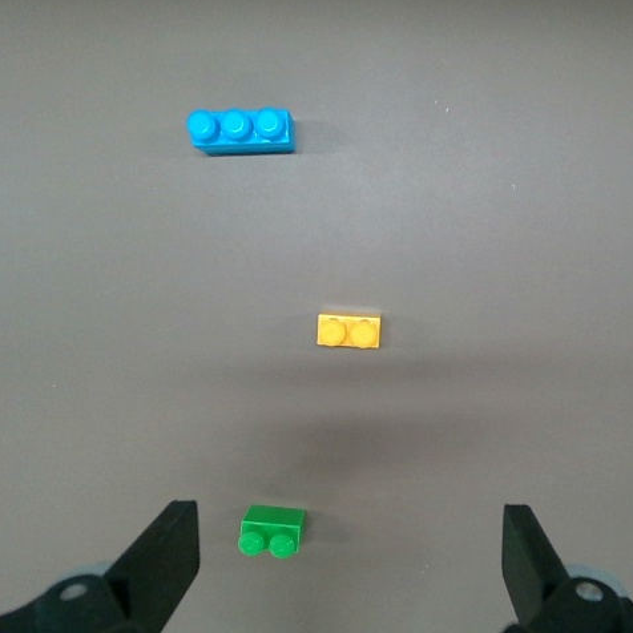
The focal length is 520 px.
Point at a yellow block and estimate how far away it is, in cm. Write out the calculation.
Pixel: (338, 330)
Opposite edges: (318, 330), (380, 332)
Span in the image = √((380 - 318)² + (332 - 330)²) = 62 px
Physical span ≈ 6.1 cm
Distance from the camera = focal length × physical span / span in the image = 520 × 6.1 / 62 = 51.2 cm
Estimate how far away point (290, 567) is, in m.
0.59
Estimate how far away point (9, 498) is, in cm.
57.7
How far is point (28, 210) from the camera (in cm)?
53.6
